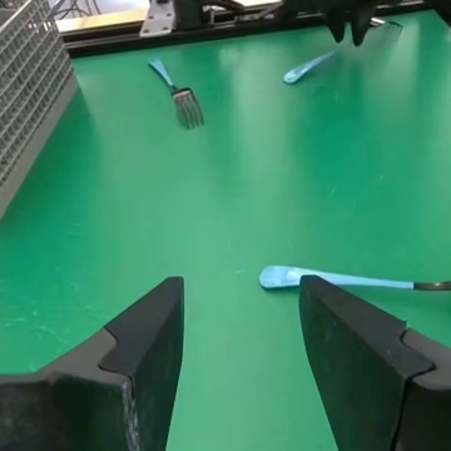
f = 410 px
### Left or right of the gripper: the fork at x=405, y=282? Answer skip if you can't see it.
right

